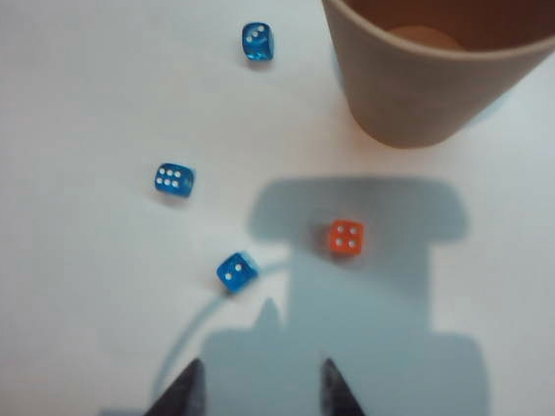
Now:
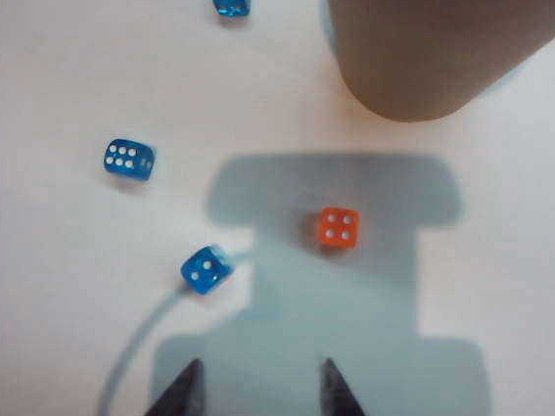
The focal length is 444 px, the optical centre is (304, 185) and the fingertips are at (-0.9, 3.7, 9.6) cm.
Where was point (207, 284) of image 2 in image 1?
[237, 283]
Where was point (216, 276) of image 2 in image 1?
[246, 277]
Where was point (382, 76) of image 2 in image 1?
[382, 115]
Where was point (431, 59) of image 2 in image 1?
[417, 104]
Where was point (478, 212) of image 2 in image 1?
[482, 226]
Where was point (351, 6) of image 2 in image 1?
[353, 66]
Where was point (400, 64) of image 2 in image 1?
[394, 107]
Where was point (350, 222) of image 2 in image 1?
[356, 233]
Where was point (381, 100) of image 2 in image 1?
[384, 133]
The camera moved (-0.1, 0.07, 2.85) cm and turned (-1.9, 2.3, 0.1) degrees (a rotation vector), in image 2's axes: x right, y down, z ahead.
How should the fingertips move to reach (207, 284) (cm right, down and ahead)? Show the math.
In image 1: (237, 283)
Lens distortion: small
Corrected for the turn = (237, 283) rotated by (1.9, -2.3, -0.1) degrees = (219, 268)
Parallax in y = 268 − 284 = -16 px
Pixels from centre = 268 − 185 = 83 px
Depth = (focal length × move down − pixels from centre × move ahead) / parallax = (444 × 0.07 − 83 × 2.85) / (-16) = (31.08 − 236.55) / (-16) = -205.47 / (-16) = 12.8 cm
Right of the camera = (x − centre x) × depth / focal length = (207 − 304) × 12.8 / 444 = -2.8 cm
Down from the camera = (y − centre y) × depth / focal length = (284 − 185) × 12.8 / 444 = 2.9 cm
Offset = (right, down, depth) − fingertips = (-2.8, 2.9, 12.8) − (-0.9, 3.7, 9.6) = (-1.9, -0.8, 3.2) cm
Would closing now pinch that exact spot? no
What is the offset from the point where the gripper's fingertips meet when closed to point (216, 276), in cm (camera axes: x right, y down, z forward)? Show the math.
In image 1: (246, 277)
Lens distortion: small
Corrected for the turn = (246, 277) rotated by (1.9, -2.3, -0.1) degrees = (228, 262)
Parallax in y = 262 − 276 = -14 px
Pixels from centre = 262 − 185 = 77 px
Depth = (focal length × move down − pixels from centre × move ahead) / parallax = (444 × 0.07 − 77 × 2.85) / (-14) = (31.08 − 219.45) / (-14) = -188.37 / (-14) = 13.5 cm
Right of the camera = (x − centre x) × depth / focal length = (216 − 304) × 13.5 / 444 = -2.7 cm
Down from the camera = (y − centre y) × depth / focal length = (276 − 185) × 13.5 / 444 = 2.8 cm
Offset = (right, down, depth) − fingertips = (-2.7, 2.8, 13.5) − (-0.9, 3.7, 9.6) = (-1.8, -0.9, 3.9) cm
Would closing now pinch that exact spot? no
